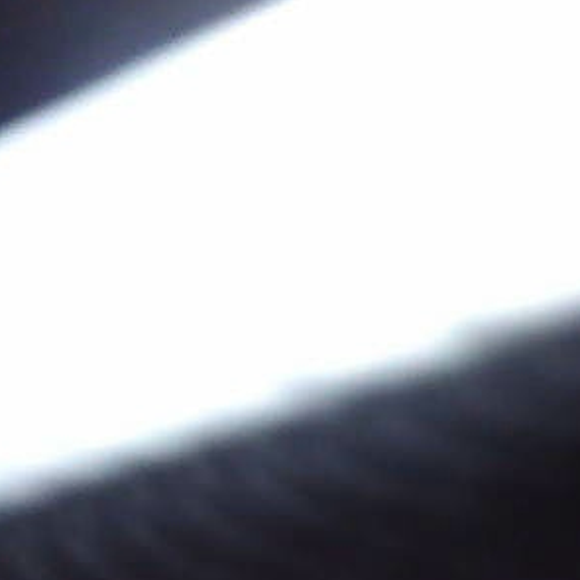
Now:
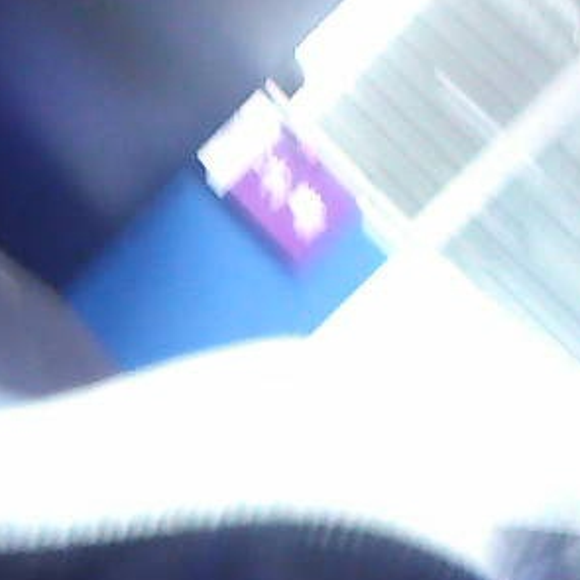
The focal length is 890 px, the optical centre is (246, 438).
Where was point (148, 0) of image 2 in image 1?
out of view
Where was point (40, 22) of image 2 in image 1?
out of view
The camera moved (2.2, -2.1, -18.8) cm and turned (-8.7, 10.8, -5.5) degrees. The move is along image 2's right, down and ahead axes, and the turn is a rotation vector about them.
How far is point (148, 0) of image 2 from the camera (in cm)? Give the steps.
In image 1: out of view, so can't triangulate
Depth by eye ≈ 49.8 cm
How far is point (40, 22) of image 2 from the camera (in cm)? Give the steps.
In image 1: out of view, so can't triangulate
Depth by eye ≈ 45.0 cm
